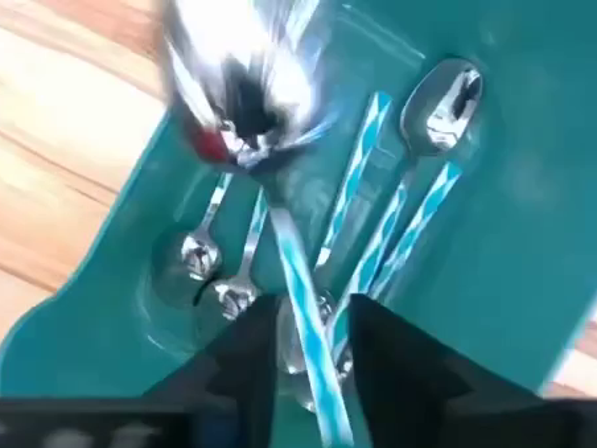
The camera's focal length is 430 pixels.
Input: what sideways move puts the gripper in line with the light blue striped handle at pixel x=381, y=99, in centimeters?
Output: 5.5 centimeters to the right
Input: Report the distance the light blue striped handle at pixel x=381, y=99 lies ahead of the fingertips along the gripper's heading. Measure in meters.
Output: roughly 0.182 meters
